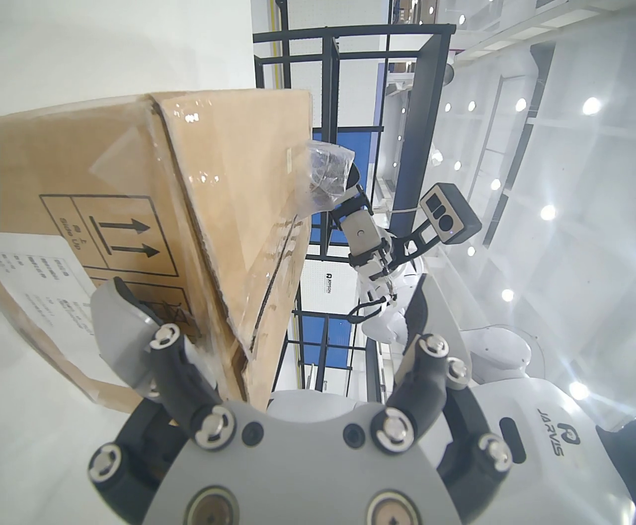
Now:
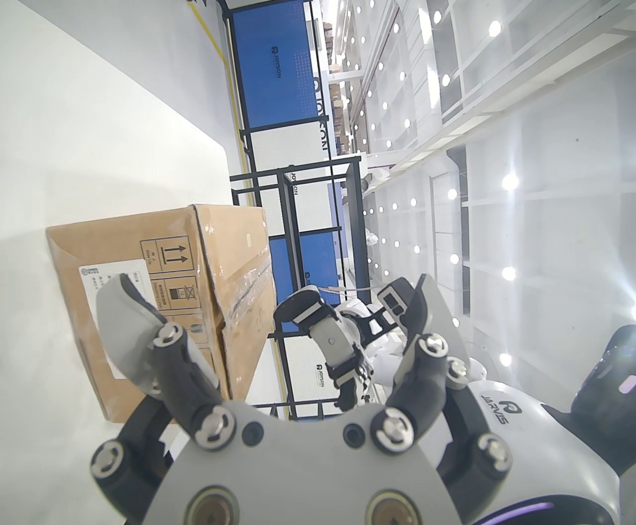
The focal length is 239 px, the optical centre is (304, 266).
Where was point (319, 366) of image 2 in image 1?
[328, 274]
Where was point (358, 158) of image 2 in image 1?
[452, 29]
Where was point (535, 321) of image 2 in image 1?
[555, 269]
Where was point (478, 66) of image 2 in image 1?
out of view
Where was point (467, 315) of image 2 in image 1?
[485, 246]
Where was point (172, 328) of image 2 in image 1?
on the gripper
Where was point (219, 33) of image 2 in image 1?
out of view
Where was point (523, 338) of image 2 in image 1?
[535, 282]
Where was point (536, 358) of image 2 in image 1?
[540, 303]
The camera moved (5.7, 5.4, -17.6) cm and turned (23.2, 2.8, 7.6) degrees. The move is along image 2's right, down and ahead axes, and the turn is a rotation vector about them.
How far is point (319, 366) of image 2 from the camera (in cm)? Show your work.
Same point in image 1: (328, 274)
Lens distortion: small
Without the rotation = (328, 274) rotated by (-23.2, -2.8, -7.6) degrees = (326, 375)
Parallax in y = 375 - 366 = 9 px, too small to triangulate
Depth by eye ~ 341.4 cm
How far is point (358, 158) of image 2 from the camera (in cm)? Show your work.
Same point in image 1: (452, 29)
Lens distortion: too large to triangulate
Depth by eye ~ 100.0 cm
